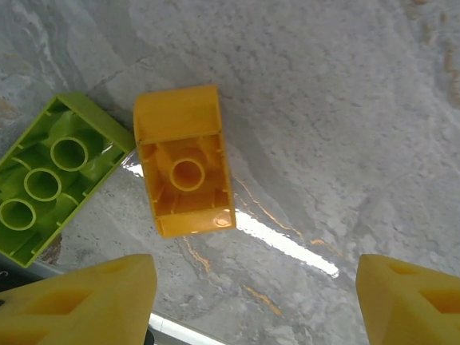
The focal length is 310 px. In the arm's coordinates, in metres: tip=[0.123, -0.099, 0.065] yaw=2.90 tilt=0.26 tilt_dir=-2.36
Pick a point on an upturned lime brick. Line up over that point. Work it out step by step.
Upturned lime brick: at (39, 179)
Where the gripper would land: (239, 201)
Error right in the image: about -0.078 m
Error up in the image: about 0.019 m
Image right, in the arm's axes = (cos(yaw), sin(yaw)) = (cos(2.90), sin(2.90)) = (-0.971, 0.239)
Image up, in the arm's axes = (-sin(yaw), cos(yaw)) = (-0.239, -0.971)
Move = error right * image right + error up * image up = -0.078 * (-0.971, 0.239) + 0.019 * (-0.239, -0.971) = (0.071, -0.037) m
New position = tip + move = (0.123, -0.099) + (0.071, -0.037) = (0.194, -0.136) m
Length of the move = sqrt(0.071^2 + (-0.037)^2) = 0.080 m
Lined up before moving (within 0.02 m)? 0.080 >= 0.02, so no
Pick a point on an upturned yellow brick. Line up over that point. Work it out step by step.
Upturned yellow brick: at (186, 160)
Where the gripper would land: (239, 201)
Error right in the image: about -0.022 m
Error up in the image: about 0.026 m
Image right, in the arm's axes = (cos(yaw), sin(yaw)) = (cos(2.90), sin(2.90)) = (-0.971, 0.239)
Image up, in the arm's axes = (-sin(yaw), cos(yaw)) = (-0.239, -0.971)
Move = error right * image right + error up * image up = -0.022 * (-0.971, 0.239) + 0.026 * (-0.239, -0.971) = (0.015, -0.031) m
New position = tip + move = (0.123, -0.099) + (0.015, -0.031) = (0.138, -0.130) m
Length of the move = sqrt(0.015^2 + (-0.031)^2) = 0.034 m
Lined up before moving (within 0.02 m)? 0.034 >= 0.02, so no
